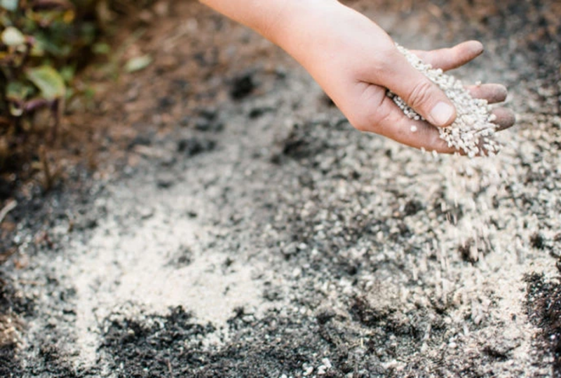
The pile of white granules near (466, 107) nearer to the lens than the green leaf near (47, 81)?
Yes
Pixel (125, 242) nearer to the lens than pixel (510, 26)?
Yes
Where along the depth axis is pixel (525, 68), counting from the camera in centimeters?
Approx. 69.5cm
